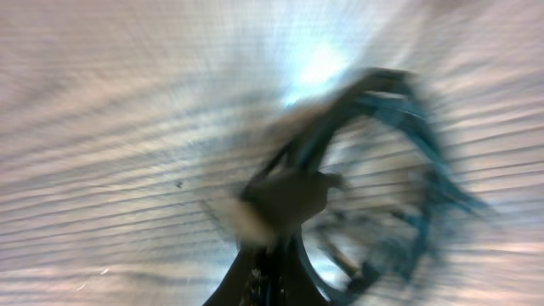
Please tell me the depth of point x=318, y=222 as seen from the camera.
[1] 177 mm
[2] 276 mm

1

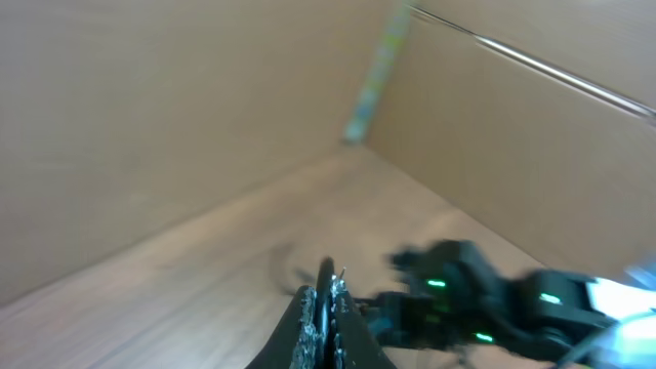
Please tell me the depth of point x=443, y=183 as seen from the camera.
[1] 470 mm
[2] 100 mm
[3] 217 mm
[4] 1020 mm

4

